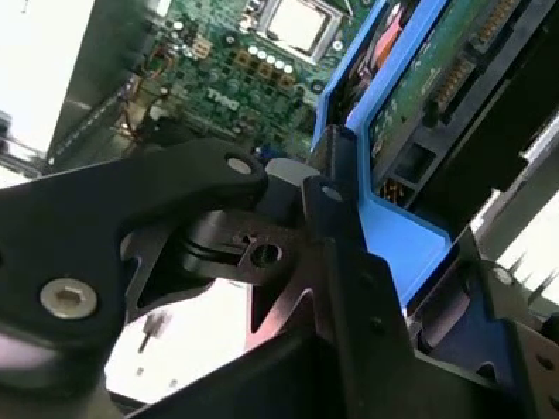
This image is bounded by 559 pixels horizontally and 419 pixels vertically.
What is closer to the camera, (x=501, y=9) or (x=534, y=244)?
(x=501, y=9)

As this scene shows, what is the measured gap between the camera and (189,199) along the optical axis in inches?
3.84

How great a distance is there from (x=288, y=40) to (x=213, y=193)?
1.109 feet

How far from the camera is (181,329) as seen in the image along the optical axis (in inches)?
24.18

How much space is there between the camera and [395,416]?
0.068 metres

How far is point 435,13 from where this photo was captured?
5.42 inches

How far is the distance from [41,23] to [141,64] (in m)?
0.154

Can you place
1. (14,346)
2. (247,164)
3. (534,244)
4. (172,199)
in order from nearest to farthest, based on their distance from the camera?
1. (14,346)
2. (172,199)
3. (247,164)
4. (534,244)

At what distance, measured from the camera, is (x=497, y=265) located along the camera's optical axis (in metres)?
0.128

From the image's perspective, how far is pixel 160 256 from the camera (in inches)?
4.15

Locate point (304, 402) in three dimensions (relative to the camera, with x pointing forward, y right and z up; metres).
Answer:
(0.073, 0.003, -0.026)

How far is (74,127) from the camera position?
36.6 cm

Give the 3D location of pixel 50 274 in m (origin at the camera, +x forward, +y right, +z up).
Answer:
(0.073, -0.028, -0.008)

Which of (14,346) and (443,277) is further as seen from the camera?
(443,277)

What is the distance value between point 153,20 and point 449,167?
0.354 metres

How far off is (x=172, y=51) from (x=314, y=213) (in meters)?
0.362

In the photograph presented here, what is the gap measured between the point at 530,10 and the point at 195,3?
34.7cm

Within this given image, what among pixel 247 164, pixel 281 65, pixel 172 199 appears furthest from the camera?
pixel 281 65

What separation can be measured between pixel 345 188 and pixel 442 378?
0.050 metres

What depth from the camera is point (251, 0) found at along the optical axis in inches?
16.08

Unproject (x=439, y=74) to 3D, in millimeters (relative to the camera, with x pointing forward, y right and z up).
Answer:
(122, 36, 30)

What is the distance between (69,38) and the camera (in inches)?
11.70

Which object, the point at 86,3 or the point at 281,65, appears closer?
the point at 86,3
